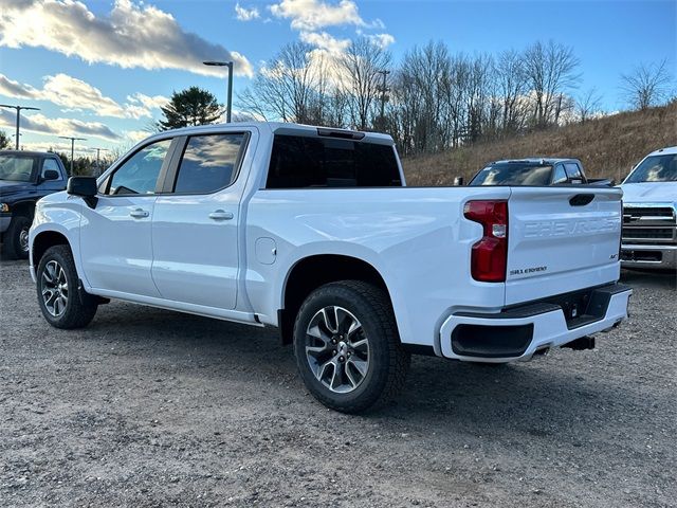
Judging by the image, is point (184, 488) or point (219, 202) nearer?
point (184, 488)

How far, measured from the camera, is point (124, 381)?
465cm

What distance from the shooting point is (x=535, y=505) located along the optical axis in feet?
9.64

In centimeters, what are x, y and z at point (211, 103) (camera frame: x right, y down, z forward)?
(-1102, -1304, 5297)

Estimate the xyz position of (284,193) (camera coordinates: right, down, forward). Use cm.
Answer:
(-38, -42, 424)

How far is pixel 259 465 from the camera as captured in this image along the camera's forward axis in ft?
10.8

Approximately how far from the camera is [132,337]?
238 inches

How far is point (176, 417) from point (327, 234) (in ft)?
5.00

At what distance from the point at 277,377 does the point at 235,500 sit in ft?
6.26

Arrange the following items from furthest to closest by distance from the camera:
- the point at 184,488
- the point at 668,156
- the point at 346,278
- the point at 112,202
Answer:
the point at 668,156
the point at 112,202
the point at 346,278
the point at 184,488

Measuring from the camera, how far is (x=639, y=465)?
3389 mm

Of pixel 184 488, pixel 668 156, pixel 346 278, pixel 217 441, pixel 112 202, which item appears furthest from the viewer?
pixel 668 156

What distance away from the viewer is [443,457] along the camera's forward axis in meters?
3.44

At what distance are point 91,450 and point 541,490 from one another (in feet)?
7.97

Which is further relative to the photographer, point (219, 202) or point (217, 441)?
point (219, 202)

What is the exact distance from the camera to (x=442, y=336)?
3430 millimetres

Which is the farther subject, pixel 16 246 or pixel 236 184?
pixel 16 246

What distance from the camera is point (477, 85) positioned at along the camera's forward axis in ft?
170

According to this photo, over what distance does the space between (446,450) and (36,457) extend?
2.28m

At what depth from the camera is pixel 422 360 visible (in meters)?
5.38

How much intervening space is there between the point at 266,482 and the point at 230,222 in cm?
202

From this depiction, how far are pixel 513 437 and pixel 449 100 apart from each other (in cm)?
5082

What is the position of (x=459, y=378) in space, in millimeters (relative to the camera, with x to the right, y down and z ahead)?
(971, 996, 4910)
